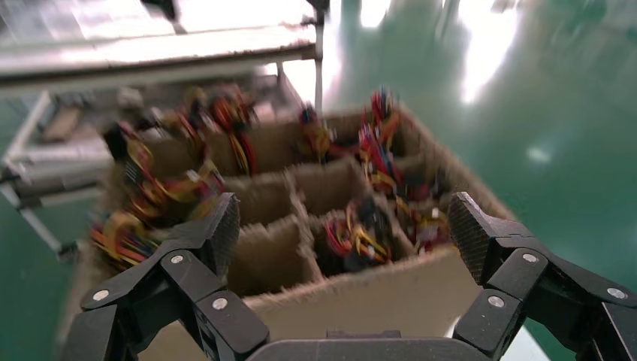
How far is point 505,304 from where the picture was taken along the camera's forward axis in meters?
0.078

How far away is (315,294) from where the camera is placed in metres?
0.269

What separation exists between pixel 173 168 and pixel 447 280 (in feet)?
1.154

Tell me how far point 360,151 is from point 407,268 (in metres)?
0.191

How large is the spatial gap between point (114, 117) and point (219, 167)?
3.891ft

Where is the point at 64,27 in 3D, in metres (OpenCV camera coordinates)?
(-0.818, -0.501, 1.038)

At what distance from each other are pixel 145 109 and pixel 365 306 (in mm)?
1458

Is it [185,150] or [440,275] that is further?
[185,150]

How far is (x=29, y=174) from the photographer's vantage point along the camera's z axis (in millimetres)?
1046

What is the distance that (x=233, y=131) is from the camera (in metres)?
0.418

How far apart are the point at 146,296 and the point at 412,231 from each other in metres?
0.295

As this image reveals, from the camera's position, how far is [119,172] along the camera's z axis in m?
0.362

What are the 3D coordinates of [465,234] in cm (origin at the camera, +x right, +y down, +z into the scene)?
(5.9, 2.0, 13.3)

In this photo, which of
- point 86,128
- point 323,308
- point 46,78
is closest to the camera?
point 323,308

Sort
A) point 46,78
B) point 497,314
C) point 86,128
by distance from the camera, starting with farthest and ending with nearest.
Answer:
point 86,128, point 46,78, point 497,314

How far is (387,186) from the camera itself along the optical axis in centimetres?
39.2

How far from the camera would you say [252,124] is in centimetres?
42.5

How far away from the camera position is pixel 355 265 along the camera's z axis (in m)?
0.284

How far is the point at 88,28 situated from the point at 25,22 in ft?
0.699

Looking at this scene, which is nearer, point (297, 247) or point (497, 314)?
point (497, 314)

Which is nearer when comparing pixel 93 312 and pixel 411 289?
pixel 93 312

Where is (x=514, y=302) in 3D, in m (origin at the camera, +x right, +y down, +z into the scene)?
(0.047, 0.029, 0.079)

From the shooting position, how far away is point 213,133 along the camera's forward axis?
416mm
